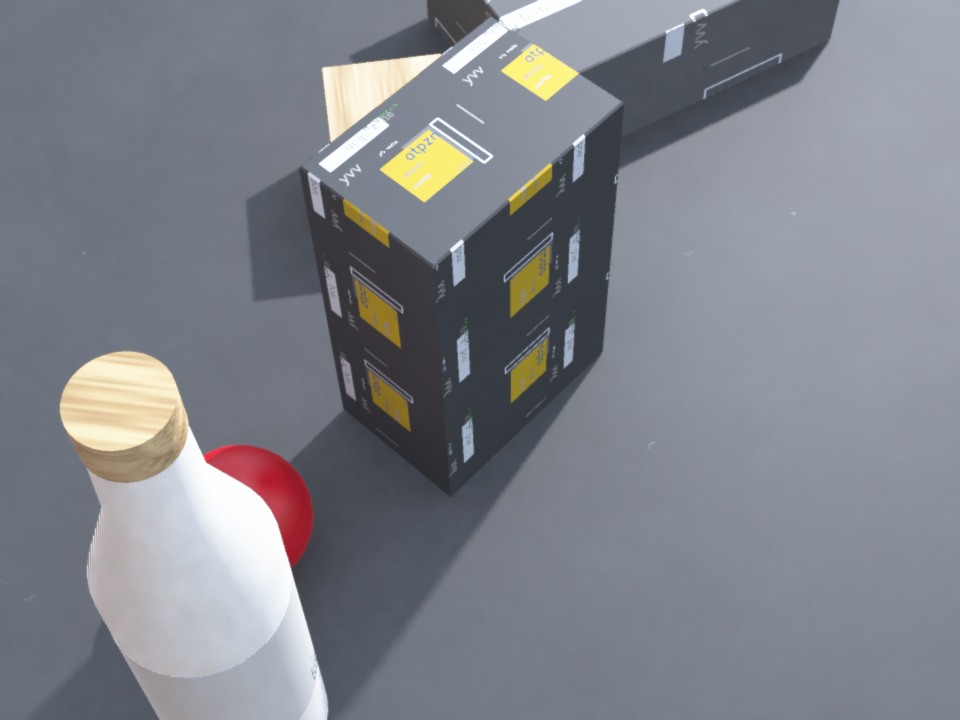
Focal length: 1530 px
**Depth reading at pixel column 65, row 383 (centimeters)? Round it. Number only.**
67

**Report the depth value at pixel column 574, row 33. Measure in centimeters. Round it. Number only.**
70

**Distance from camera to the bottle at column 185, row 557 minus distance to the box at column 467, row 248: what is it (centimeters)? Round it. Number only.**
-8

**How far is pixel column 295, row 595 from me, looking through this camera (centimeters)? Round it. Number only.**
50

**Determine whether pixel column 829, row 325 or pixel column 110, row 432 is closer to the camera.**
pixel column 110, row 432

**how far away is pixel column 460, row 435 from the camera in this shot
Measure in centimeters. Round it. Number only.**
60

